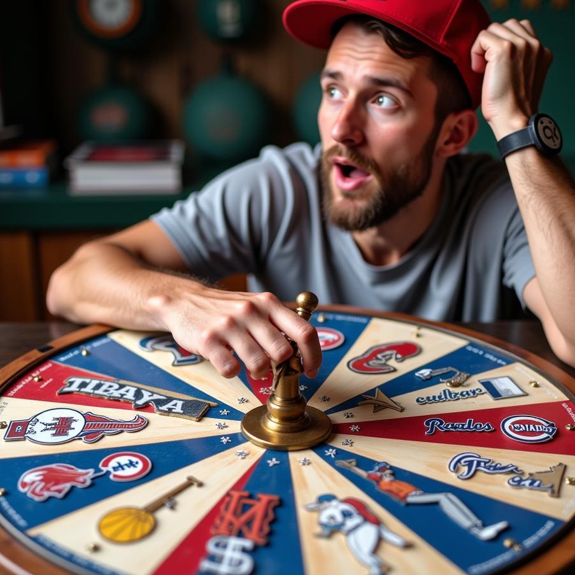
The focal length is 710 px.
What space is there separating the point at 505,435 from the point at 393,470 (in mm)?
175

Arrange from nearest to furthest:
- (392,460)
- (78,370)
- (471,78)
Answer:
(392,460) < (78,370) < (471,78)

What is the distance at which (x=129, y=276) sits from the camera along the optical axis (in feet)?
4.34

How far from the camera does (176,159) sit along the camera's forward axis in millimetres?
2718

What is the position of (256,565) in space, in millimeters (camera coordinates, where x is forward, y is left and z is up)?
(675, 29, -262)

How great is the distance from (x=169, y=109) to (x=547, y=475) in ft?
9.06

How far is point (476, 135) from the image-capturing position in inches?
120

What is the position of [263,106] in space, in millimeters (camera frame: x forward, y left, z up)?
(2963, 100, 749)

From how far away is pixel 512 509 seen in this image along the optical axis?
76 centimetres

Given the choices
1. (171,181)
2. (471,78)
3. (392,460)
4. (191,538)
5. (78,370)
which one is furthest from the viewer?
(171,181)

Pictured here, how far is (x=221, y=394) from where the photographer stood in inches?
40.7

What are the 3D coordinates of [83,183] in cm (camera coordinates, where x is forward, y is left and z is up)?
(270, 77, 39)

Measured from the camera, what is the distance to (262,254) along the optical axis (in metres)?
1.77

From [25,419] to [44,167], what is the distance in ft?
6.68

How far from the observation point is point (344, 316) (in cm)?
132

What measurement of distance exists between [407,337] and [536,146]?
462mm

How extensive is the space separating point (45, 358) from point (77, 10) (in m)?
2.26

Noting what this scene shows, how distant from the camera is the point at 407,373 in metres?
1.10

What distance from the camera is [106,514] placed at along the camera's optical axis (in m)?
0.74

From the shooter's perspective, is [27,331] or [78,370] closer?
[78,370]

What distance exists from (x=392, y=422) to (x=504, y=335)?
436 millimetres

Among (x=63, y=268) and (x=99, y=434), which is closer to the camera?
(x=99, y=434)

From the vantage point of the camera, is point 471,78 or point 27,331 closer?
point 27,331
